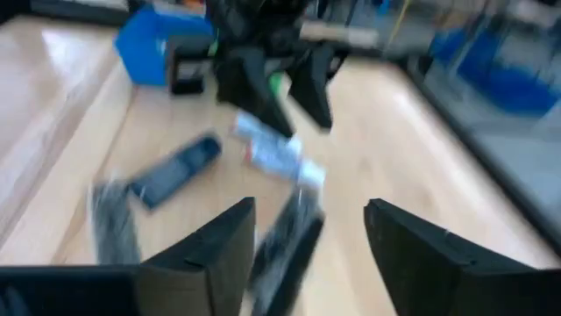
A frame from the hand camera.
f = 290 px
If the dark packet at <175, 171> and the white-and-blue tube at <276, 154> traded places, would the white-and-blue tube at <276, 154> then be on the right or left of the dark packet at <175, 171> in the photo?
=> Left.
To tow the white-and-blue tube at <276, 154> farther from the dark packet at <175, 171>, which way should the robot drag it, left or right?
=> Right.
